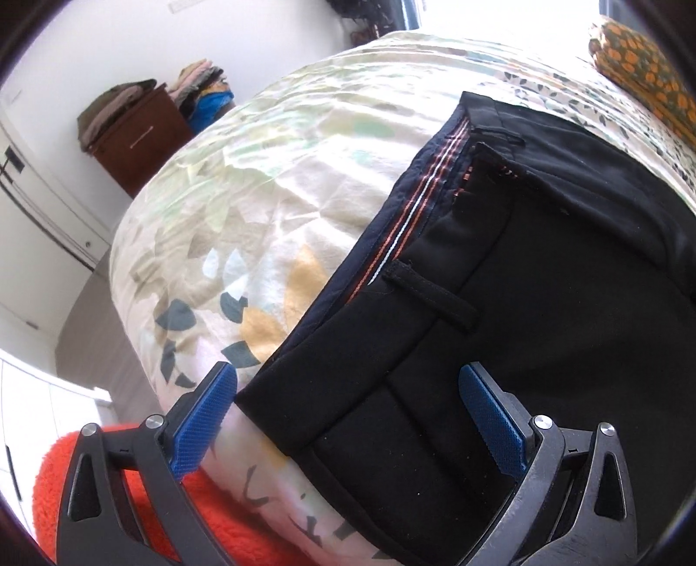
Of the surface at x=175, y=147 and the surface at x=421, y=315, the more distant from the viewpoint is the surface at x=175, y=147.
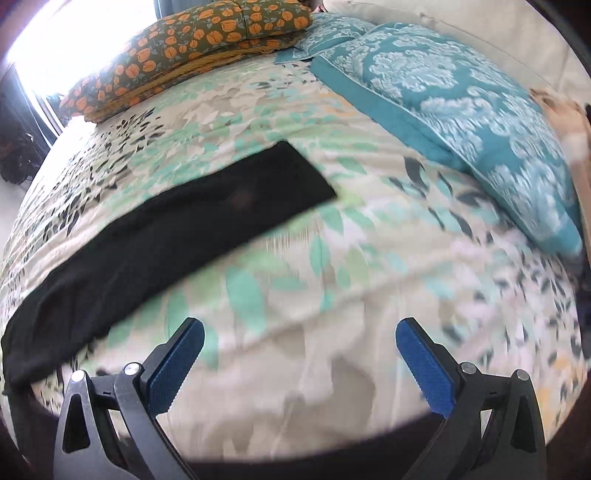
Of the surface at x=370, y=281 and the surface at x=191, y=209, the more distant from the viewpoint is the surface at x=191, y=209.
